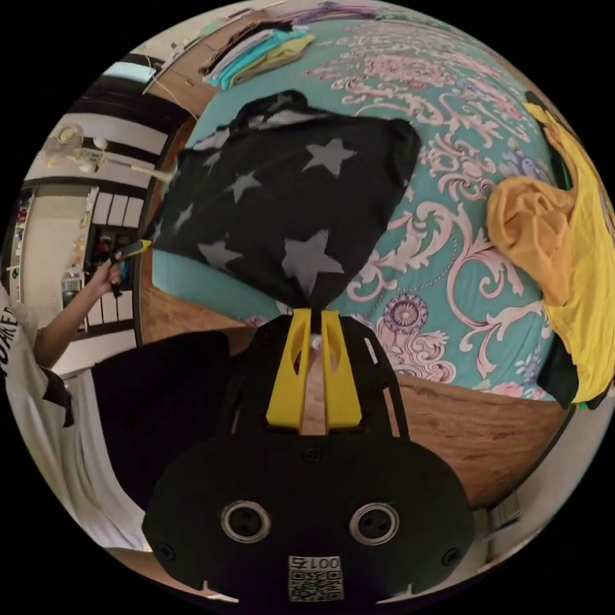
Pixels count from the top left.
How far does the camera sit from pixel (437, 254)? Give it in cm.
18.3 centimeters
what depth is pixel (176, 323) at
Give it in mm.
1476 millimeters
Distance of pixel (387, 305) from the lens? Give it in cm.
21.2 centimeters
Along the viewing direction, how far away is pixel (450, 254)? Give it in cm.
17.6 centimeters
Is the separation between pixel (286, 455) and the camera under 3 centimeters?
No
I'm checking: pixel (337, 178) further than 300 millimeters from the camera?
No
